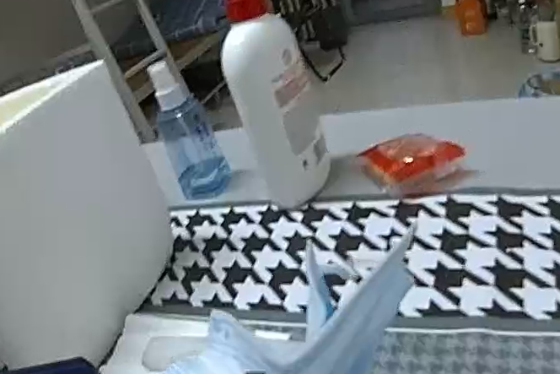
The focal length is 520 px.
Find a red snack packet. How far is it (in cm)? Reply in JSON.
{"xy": [411, 163], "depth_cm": 36.4}
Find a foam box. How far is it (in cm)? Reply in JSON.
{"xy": [23, 231], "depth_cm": 26.6}
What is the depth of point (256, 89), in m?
0.350
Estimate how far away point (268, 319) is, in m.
0.315
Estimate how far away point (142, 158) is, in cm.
35.3
